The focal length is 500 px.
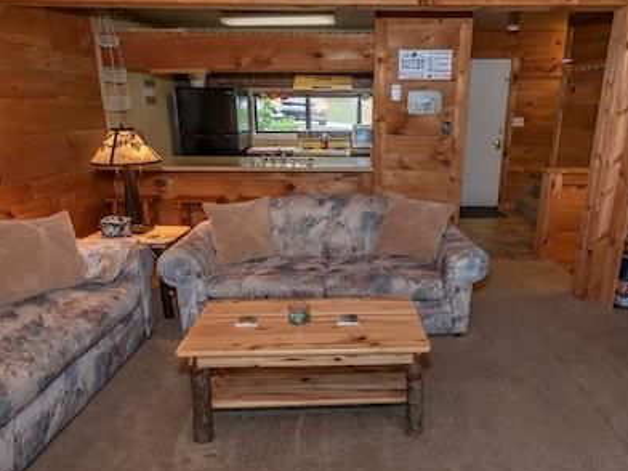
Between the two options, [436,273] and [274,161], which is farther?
[274,161]

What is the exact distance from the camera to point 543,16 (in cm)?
580

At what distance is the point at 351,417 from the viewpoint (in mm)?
2296

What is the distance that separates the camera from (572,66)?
4.97 meters

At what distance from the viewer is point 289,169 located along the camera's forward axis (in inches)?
178

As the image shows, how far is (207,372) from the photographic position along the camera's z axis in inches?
82.4

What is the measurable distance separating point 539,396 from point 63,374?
7.35ft

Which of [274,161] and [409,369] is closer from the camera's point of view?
[409,369]

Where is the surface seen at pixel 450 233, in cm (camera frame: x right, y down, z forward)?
(93, -1, 334)

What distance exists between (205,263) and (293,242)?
673mm

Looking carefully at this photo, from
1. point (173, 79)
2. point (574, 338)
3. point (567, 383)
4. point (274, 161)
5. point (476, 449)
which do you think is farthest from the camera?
point (173, 79)

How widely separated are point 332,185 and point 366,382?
8.32 feet

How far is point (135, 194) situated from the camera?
12.4 ft

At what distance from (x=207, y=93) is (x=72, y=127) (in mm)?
2290

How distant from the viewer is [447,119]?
167 inches

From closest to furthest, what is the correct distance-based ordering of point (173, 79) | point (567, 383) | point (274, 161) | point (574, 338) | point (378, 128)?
point (567, 383) → point (574, 338) → point (378, 128) → point (274, 161) → point (173, 79)

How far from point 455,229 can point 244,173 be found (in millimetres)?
2063

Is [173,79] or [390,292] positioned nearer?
[390,292]

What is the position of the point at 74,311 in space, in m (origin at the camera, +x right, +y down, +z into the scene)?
(-1.17, 0.38, 2.58)

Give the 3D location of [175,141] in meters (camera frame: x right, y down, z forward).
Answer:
(-1.66, -1.12, 6.40)

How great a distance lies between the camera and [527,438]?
2.07m

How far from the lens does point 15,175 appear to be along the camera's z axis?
343 centimetres

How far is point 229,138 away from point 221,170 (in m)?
1.70
